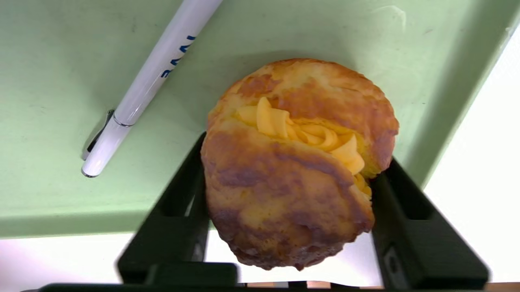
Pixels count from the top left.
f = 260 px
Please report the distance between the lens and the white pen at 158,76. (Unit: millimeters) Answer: I'd say 97 millimeters.
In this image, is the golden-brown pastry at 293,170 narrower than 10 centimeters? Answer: yes
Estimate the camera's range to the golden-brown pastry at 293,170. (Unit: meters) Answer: 0.075 meters from the camera.
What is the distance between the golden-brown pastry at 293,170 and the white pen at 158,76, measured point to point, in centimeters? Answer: Looks like 6.1 centimeters.
